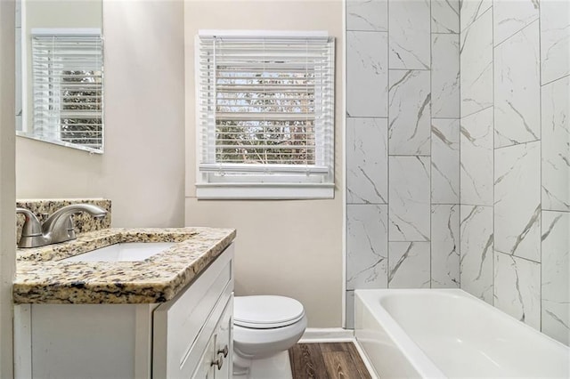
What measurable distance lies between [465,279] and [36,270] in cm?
220

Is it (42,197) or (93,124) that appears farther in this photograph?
(93,124)

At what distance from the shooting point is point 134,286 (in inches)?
19.3

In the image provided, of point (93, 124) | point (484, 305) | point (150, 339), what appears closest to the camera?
point (150, 339)

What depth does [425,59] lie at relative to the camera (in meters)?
2.00

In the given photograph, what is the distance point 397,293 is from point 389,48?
1.61 meters

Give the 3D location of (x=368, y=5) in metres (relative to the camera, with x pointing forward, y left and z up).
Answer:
(1.98, -0.55, 1.22)

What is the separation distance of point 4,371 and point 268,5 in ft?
7.01

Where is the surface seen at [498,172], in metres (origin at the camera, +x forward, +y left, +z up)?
(1.65, -1.18, 0.10)

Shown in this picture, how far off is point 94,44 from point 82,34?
0.05 meters

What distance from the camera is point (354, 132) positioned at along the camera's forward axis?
1982 millimetres

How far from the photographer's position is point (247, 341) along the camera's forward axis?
54.9 inches

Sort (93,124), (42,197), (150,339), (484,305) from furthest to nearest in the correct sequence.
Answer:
1. (484,305)
2. (93,124)
3. (42,197)
4. (150,339)

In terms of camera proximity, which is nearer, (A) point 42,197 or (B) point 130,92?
(A) point 42,197

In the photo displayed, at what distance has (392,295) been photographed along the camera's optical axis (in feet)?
6.25

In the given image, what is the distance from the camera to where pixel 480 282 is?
71.1 inches

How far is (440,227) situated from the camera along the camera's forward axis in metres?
2.00

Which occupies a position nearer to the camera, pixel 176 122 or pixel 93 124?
pixel 93 124

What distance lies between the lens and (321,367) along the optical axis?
66.4 inches

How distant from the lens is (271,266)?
1.98 meters

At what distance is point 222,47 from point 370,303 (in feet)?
6.08

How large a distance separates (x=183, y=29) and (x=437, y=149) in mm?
1850

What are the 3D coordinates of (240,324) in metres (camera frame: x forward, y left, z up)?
(1.42, 0.21, -0.64)
